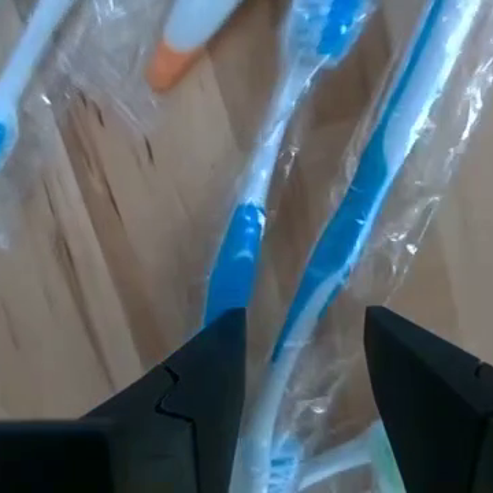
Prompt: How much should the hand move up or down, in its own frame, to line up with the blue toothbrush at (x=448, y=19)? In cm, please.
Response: 6.9 up

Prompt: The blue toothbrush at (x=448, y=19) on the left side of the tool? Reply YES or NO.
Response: NO

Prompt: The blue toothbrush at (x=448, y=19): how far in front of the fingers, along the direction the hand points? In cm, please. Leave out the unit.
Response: 1.6

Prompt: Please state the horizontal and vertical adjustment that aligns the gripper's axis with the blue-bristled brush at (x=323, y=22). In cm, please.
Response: 0.2 right, 6.8 up

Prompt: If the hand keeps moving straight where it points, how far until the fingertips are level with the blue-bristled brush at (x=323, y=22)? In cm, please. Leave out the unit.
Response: 1.6

